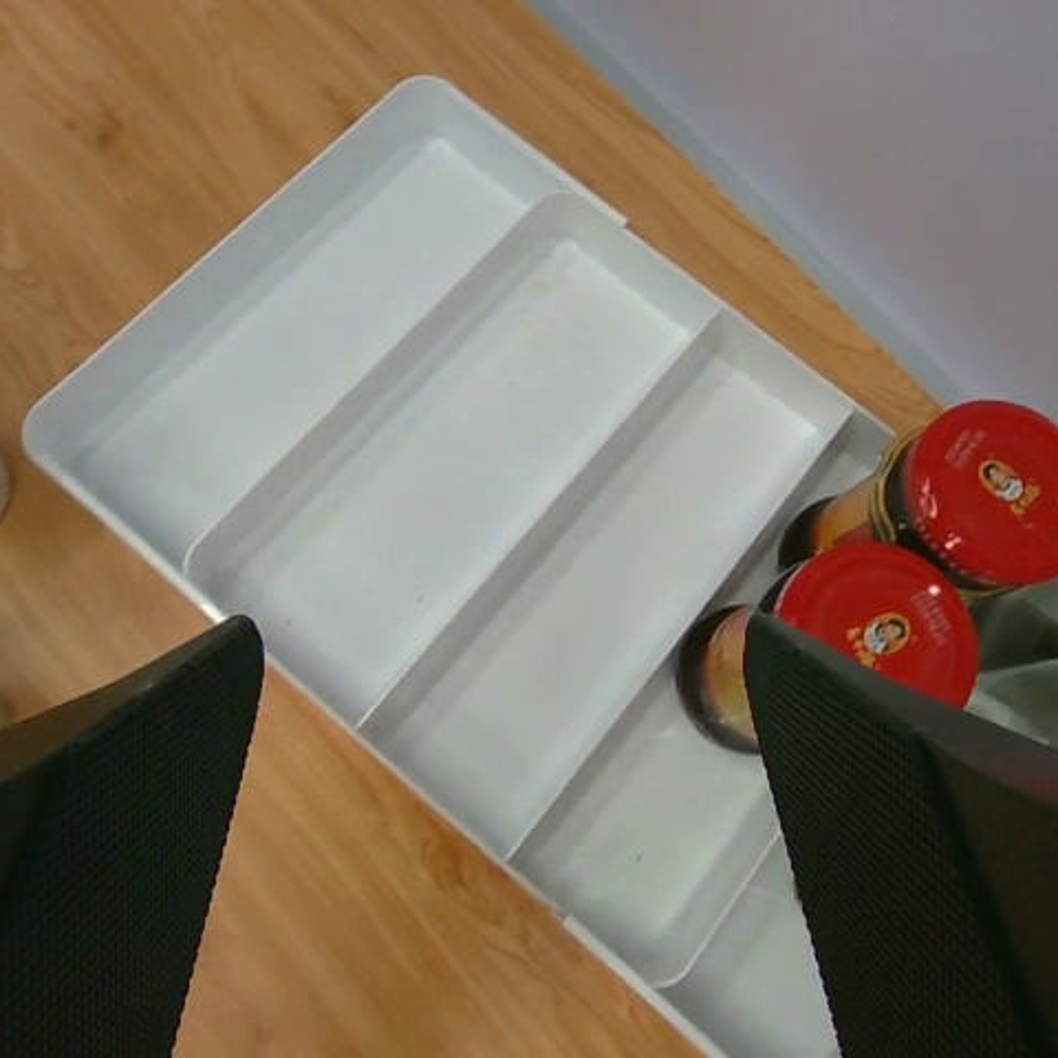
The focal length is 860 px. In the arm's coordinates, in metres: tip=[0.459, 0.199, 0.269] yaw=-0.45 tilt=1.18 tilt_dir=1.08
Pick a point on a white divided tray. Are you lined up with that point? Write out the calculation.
White divided tray: pixel (435, 428)
Spot straight below the gripper: (449, 741)
Gap right in the image ≈ -0.011 m
Gap up in the image ≈ 0.148 m
Image right, in the arm's axes = (cos(yaw), sin(yaw)) = (cos(-0.45), sin(-0.45)) = (0.900, -0.435)
Image up, in the arm's axes = (-sin(yaw), cos(yaw)) = (0.435, 0.900)
Move = gap right · image right + gap up · image up = -0.011 · (0.900, -0.435) + 0.148 · (0.435, 0.900) = (0.054, 0.138) m
Goal = tip + move = (0.459, 0.199) + (0.054, 0.138) = (0.513, 0.337) m
Length of the move = √(0.054² + 0.138²) = 0.148 m
Lined up (within 0.02 m)? 0.148 ≥ 0.02, so no
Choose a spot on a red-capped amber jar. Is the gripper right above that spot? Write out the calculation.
Red-capped amber jar: pixel (988, 494)
Spot straight below the gripper: (449, 741)
Gap right in the image ≈ 0.172 m
Gap up in the image ≈ 0.071 m
Image right, in the arm's axes = (cos(yaw), sin(yaw)) = (cos(-0.45), sin(-0.45)) = (0.900, -0.435)
Image up, in the arm's axes = (-sin(yaw), cos(yaw)) = (0.435, 0.900)
Move = gap right · image right + gap up · image up = 0.172 · (0.900, -0.435) + 0.071 · (0.435, 0.900) = (0.186, -0.011) m
Goal = tip + move = (0.459, 0.199) + (0.186, -0.011) = (0.645, 0.188) m
Length of the move = √(0.186² + (-0.011)²) = 0.186 m
Lined up (within 0.02 m)? 0.186 ≥ 0.02, so no
